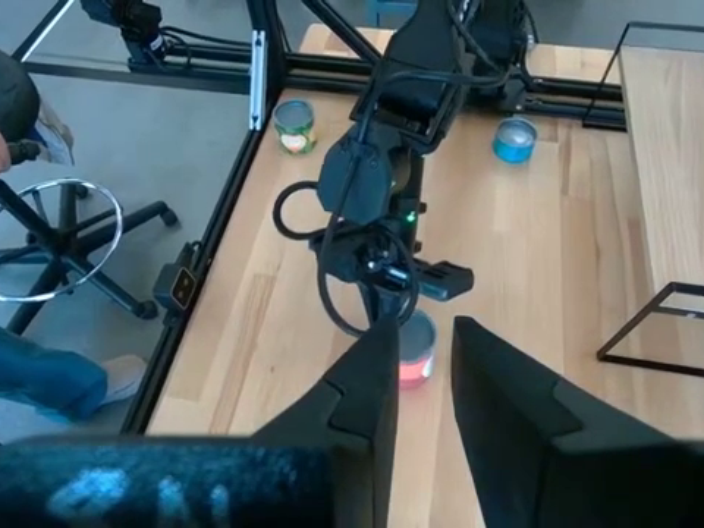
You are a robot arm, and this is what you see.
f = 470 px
the green-labelled can located at (294, 118) len:
8 centimetres.
the green-labelled can located at (294, 118) real width:
6 centimetres.
